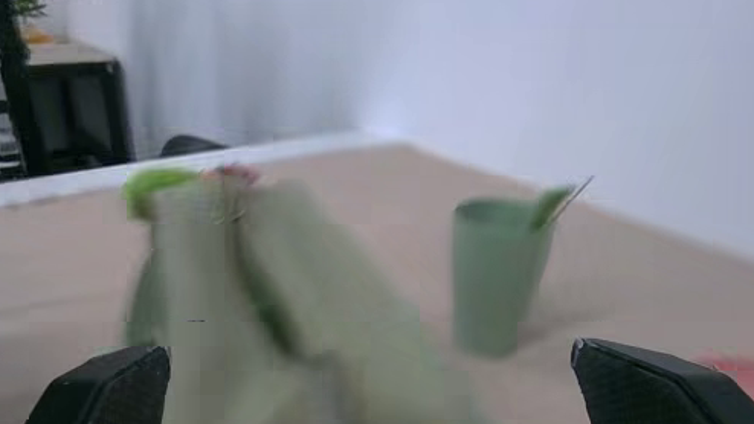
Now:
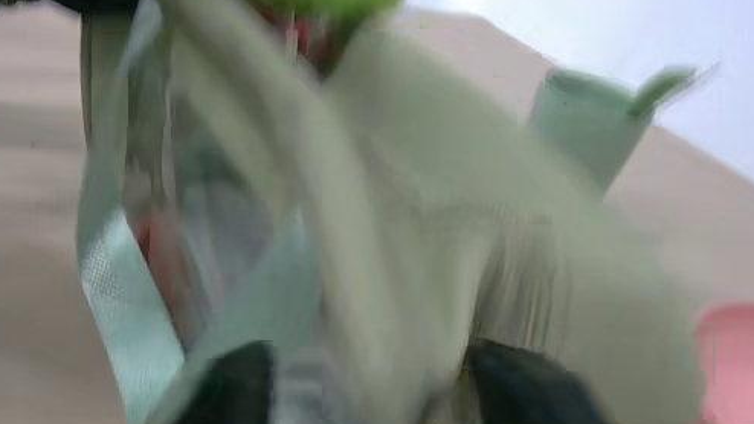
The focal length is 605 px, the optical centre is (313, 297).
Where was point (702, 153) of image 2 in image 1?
[627, 224]
